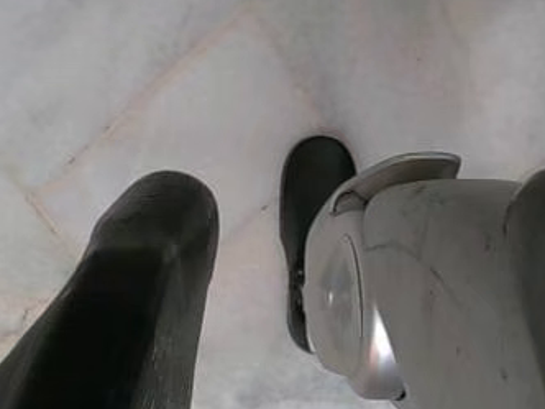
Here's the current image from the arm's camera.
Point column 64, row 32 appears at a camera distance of 23.0 inches.
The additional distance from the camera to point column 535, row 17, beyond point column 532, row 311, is 19.1 inches.
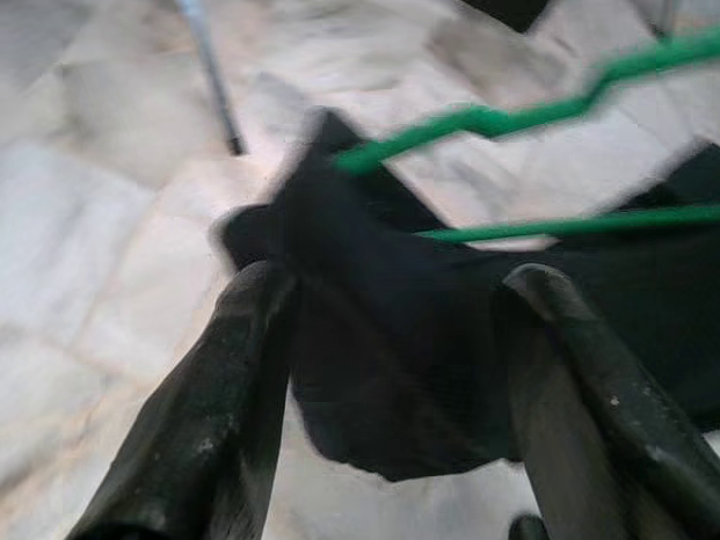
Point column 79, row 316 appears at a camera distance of 27.8 inches.
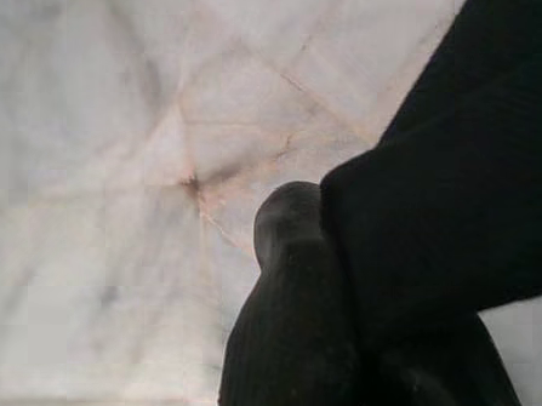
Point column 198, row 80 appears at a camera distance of 31.2 inches.
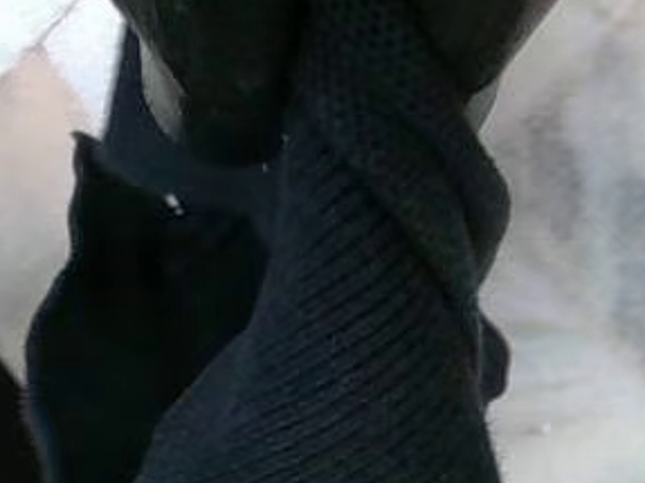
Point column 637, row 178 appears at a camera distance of 25.6 inches.
